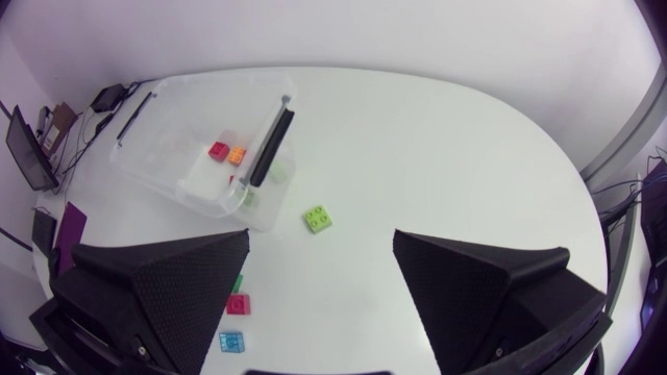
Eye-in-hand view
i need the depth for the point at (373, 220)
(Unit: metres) ~0.360 m.
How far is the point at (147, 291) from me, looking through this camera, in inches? ~1.5 in.
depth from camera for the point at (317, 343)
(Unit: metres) ~0.276 m.
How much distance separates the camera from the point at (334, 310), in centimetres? ~29.9 cm.
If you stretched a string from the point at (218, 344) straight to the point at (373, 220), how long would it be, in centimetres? ~32.6 cm.
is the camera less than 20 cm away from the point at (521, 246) Nope.
